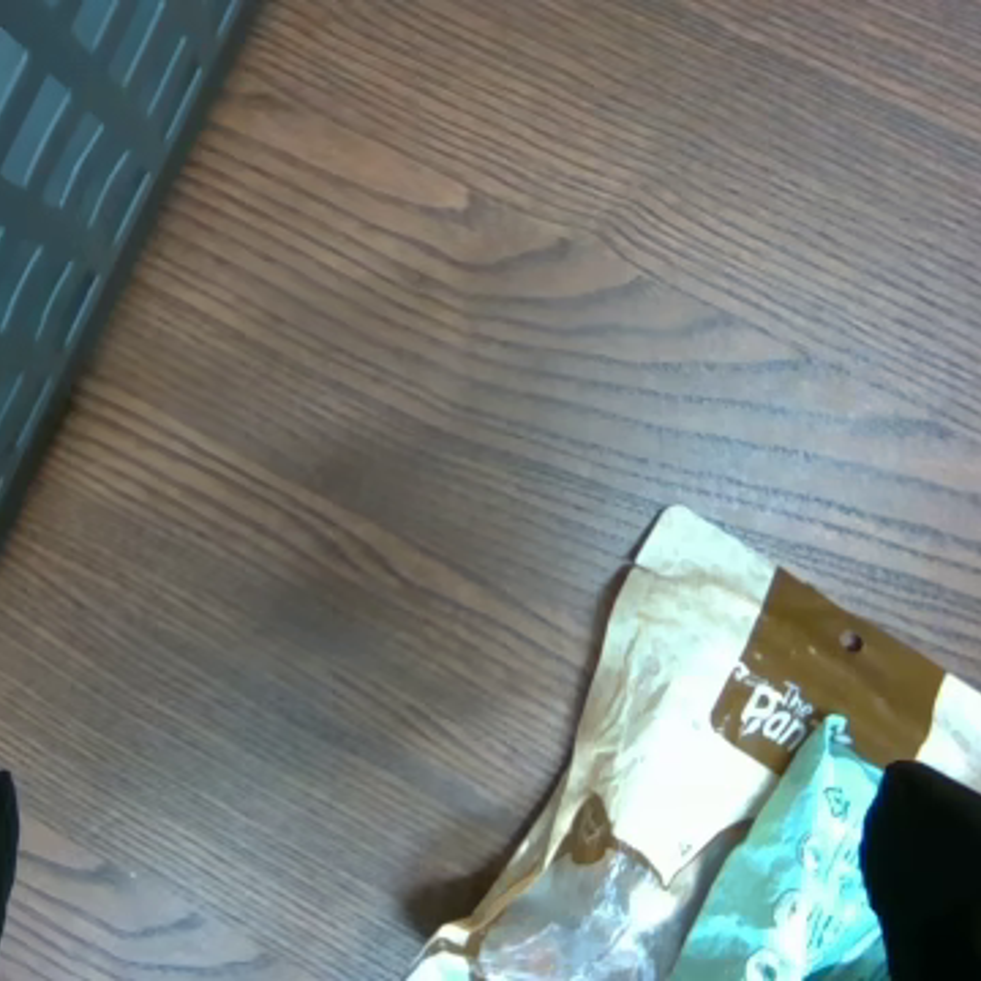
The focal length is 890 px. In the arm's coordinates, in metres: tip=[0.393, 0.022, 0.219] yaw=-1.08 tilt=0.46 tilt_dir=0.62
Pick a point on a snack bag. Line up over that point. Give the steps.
Snack bag: pixel (737, 658)
Going straight down, the gripper lands at: (463, 588)
Error right in the image: about 0.096 m
Error up in the image: about -0.022 m
Image right, in the arm's axes = (cos(yaw), sin(yaw)) = (cos(-1.08), sin(-1.08)) = (0.471, -0.882)
Image up, in the arm's axes = (-sin(yaw), cos(yaw)) = (0.882, 0.471)
Move = error right * image right + error up * image up = 0.096 * (0.471, -0.882) + (-0.022) * (0.882, 0.471) = (0.026, -0.095) m
Goal = tip + move = (0.393, 0.022) + (0.026, -0.095) = (0.419, -0.073) m
Length of the move = sqrt(0.026^2 + (-0.095)^2) = 0.098 m
Lined up already (within 0.02 m)? 0.098 >= 0.02, so no
